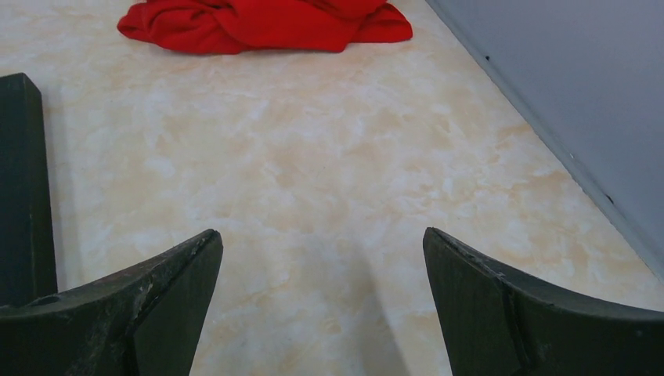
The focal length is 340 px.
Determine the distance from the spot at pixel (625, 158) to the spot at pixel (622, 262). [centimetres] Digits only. 8.7
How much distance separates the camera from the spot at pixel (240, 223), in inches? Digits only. 8.8
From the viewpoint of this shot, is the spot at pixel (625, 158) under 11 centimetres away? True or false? False
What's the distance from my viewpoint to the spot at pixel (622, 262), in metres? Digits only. 0.223
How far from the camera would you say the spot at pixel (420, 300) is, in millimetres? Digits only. 203
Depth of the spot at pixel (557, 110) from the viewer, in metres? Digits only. 0.301
